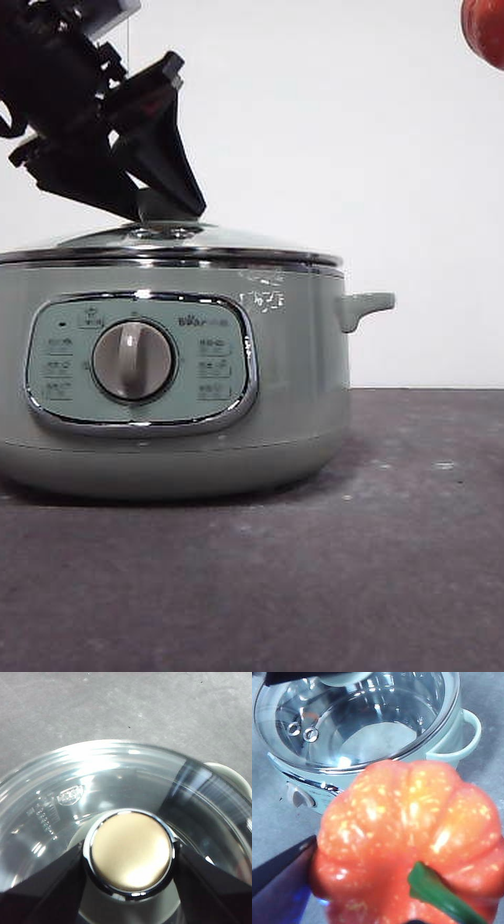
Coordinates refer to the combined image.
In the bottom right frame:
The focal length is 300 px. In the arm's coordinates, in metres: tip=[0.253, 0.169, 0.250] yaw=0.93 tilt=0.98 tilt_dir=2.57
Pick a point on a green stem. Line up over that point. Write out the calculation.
Green stem: pixel (445, 896)
Spot straight below the gripper: (410, 843)
Offset right in the image ≈ 0.012 m
Offset up in the image ≈ -0.033 m
Image right, in the arm's axes = (cos(yaw), sin(yaw)) = (cos(0.93), sin(0.93)) = (0.598, 0.802)
Image up, in the arm's axes = (-sin(yaw), cos(yaw)) = (-0.802, 0.598)
Move = offset right × image right + offset up × image up = 0.012 × (0.598, 0.802) + (-0.033) × (-0.802, 0.598) = (0.034, -0.010) m
Target = tip + move = (0.253, 0.169) + (0.034, -0.010) = (0.287, 0.159) m
Length of the move = √(0.034² + (-0.010)²) = 0.035 m
Already lined up (within 0.02 m)? 0.035 ≥ 0.02, so no
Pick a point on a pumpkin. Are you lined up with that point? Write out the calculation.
Pumpkin: pixel (410, 849)
Spot straight below the gripper: (410, 843)
Offset right in the image ≈ 0.002 m
Offset up in the image ≈ -0.018 m
Image right, in the arm's axes = (cos(yaw), sin(yaw)) = (cos(0.93), sin(0.93)) = (0.598, 0.802)
Image up, in the arm's axes = (-sin(yaw), cos(yaw)) = (-0.802, 0.598)
Move = offset right × image right + offset up × image up = 0.002 × (0.598, 0.802) + (-0.018) × (-0.802, 0.598) = (0.016, -0.009) m
Target = tip + move = (0.253, 0.169) + (0.016, -0.009) = (0.269, 0.160) m
Length of the move = √(0.016² + (-0.009)²) = 0.018 m
Lined up (within 0.02 m)? 0.018 < 0.02, so yes
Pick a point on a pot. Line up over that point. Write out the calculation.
Pot: pixel (343, 775)
Spot straight below the gripper: (410, 843)
Offset right in the image ≈ -0.077 m
Offset up in the image ≈ 0.120 m
Image right, in the arm's axes = (cos(yaw), sin(yaw)) = (cos(0.93), sin(0.93)) = (0.598, 0.802)
Image up, in the arm's axes = (-sin(yaw), cos(yaw)) = (-0.802, 0.598)
Move = offset right × image right + offset up × image up = -0.077 × (0.598, 0.802) + 0.120 × (-0.802, 0.598) = (-0.142, 0.010) m
Target = tip + move = (0.253, 0.169) + (-0.142, 0.010) = (0.111, 0.179) m
Length of the move = √((-0.142)² + 0.010²) = 0.142 m
Already lined up (within 0.02 m)? 0.142 ≥ 0.02, so no
